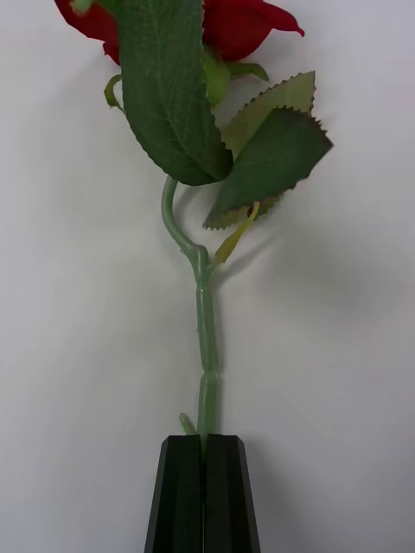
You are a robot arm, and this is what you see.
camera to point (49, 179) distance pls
About 145mm from the camera.
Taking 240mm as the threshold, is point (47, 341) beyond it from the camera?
no
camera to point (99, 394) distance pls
Around 115mm.
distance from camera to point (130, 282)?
I'd say 126mm.
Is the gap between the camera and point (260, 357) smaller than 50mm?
no
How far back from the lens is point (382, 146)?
Close to 129mm.
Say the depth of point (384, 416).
Close to 102mm.
